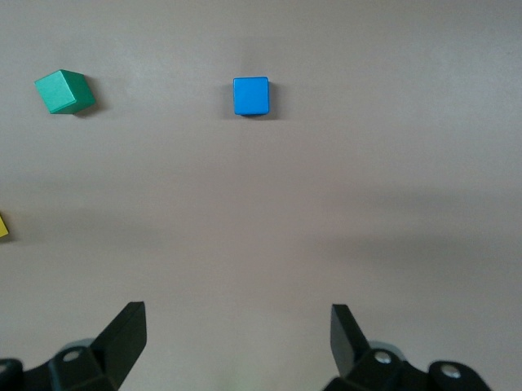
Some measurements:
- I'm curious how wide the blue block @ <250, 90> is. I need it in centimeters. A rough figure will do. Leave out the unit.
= 5
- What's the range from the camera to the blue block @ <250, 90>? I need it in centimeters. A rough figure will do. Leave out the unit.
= 44
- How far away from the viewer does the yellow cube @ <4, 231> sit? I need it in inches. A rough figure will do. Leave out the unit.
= 22
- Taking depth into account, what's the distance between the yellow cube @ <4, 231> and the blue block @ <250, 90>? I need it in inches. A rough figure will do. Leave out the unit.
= 20
